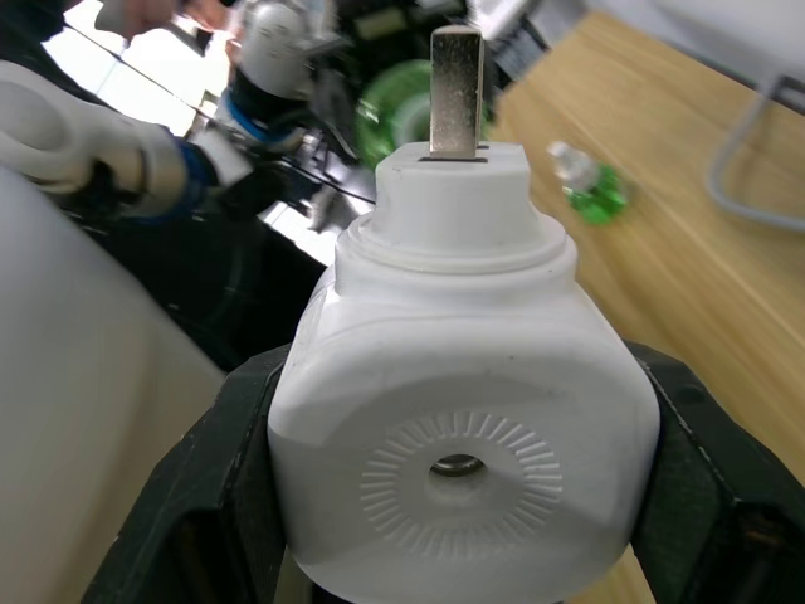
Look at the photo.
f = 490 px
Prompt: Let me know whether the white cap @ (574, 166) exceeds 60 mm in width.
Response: nope

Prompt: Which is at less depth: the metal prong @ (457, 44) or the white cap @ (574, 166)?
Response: the metal prong

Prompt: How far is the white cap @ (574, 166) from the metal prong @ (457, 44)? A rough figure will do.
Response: 34 cm

